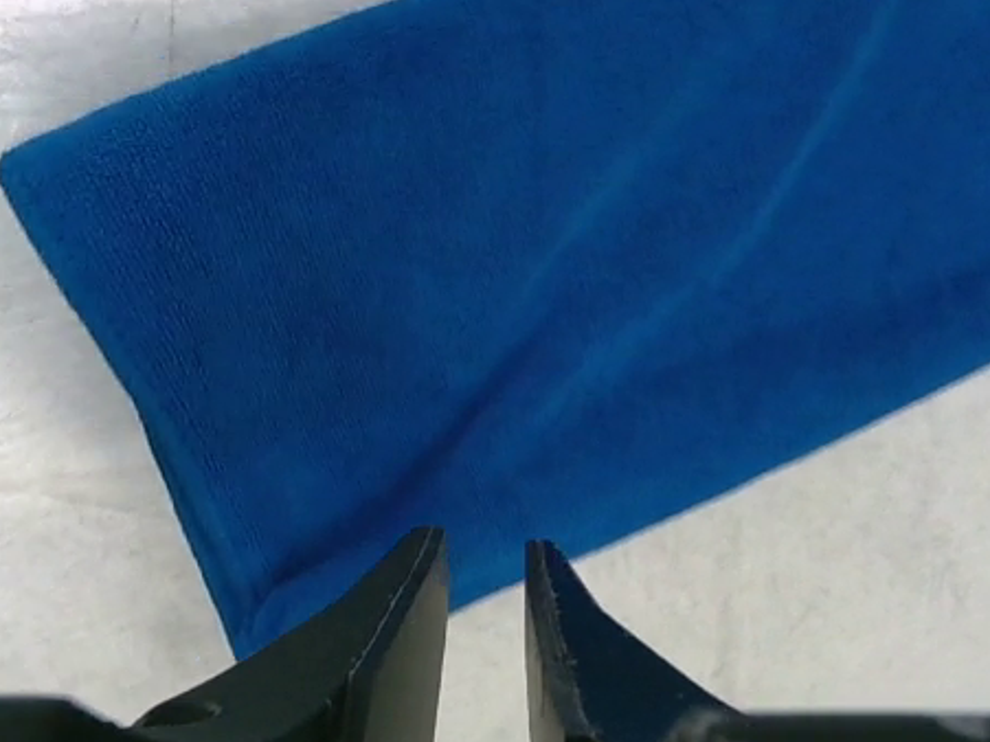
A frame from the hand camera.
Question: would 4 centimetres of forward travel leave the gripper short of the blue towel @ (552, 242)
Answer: yep

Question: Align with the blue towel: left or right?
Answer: right

